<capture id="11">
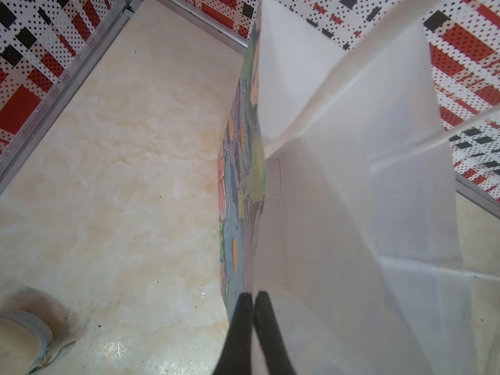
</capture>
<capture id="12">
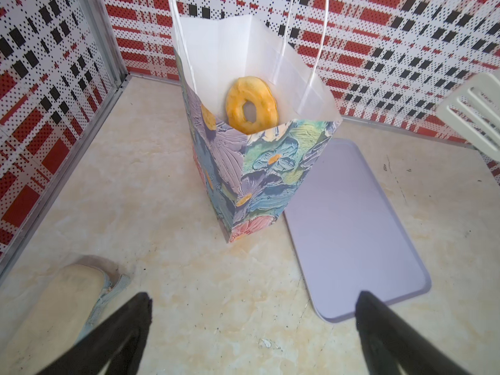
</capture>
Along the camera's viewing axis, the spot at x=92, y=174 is 44 centimeters out.
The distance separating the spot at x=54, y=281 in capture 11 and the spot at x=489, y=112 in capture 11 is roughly 71 centimeters.
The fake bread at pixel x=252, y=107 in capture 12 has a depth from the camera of 33 centimeters.
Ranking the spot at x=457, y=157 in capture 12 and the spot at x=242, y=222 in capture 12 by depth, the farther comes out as the spot at x=457, y=157 in capture 12.
